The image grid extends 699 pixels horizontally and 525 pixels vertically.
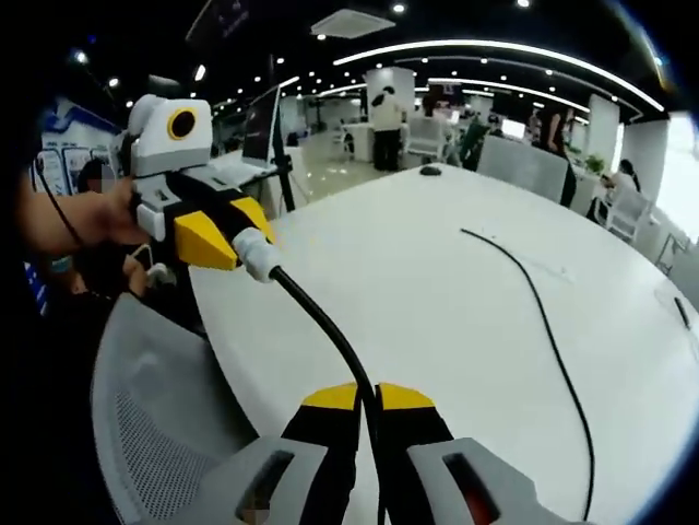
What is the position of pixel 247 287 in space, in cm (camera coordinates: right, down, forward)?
(-21.6, 2.7, 40.7)

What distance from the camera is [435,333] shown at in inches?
12.18

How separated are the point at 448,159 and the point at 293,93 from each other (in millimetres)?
4473

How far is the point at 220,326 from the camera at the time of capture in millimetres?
333

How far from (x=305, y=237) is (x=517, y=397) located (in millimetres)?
517

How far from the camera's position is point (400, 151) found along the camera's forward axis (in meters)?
3.208

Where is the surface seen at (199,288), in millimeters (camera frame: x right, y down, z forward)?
(-345, 33, 411)

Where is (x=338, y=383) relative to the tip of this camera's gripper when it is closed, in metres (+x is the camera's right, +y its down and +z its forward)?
(-0.031, 0.073, 0.135)

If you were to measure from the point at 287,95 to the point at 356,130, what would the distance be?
2.681 m

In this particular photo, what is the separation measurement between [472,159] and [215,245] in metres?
2.791

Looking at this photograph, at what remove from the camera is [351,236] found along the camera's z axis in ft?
1.707

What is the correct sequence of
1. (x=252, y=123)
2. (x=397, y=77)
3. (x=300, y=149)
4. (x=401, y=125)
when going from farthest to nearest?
1. (x=397, y=77)
2. (x=401, y=125)
3. (x=300, y=149)
4. (x=252, y=123)

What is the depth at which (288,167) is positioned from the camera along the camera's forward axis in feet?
2.299

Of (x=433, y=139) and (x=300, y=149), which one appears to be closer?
(x=300, y=149)

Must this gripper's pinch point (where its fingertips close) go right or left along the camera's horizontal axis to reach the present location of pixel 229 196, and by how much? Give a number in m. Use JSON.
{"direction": "left", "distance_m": 0.098}

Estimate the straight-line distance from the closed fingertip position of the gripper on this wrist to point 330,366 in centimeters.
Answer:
17.0

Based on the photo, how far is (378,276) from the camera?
411mm

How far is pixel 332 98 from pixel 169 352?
645.5cm

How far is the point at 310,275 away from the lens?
424 millimetres

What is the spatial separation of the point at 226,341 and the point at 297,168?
193.7 cm

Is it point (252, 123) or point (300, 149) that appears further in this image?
point (300, 149)

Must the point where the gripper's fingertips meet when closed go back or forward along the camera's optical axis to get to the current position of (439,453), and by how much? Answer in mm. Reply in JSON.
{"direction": "back", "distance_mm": 78}

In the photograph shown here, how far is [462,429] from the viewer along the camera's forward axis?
0.198 meters

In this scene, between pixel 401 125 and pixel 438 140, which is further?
pixel 401 125

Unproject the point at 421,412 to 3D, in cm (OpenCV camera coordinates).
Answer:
(2.3, 5.2, 7.3)

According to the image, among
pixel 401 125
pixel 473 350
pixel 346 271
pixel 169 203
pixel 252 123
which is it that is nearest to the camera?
pixel 169 203

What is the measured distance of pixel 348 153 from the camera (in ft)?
13.536
